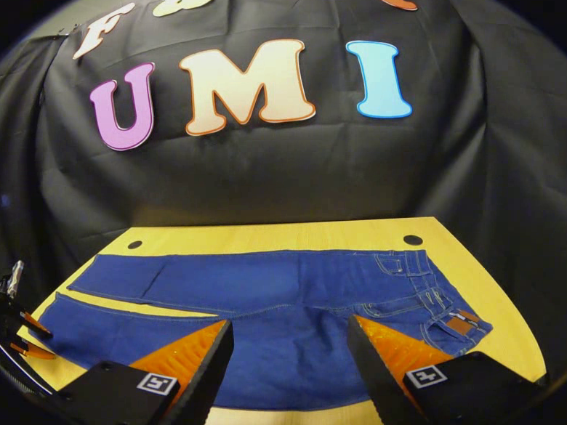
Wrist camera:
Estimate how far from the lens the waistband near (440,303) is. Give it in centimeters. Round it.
32 centimeters

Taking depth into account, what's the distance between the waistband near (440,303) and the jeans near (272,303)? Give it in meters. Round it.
0.32 meters

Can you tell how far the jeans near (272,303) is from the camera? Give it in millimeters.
407 millimeters

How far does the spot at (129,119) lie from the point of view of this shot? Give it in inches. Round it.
24 inches

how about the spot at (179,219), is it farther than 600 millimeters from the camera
yes

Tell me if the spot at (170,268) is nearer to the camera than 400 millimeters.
no

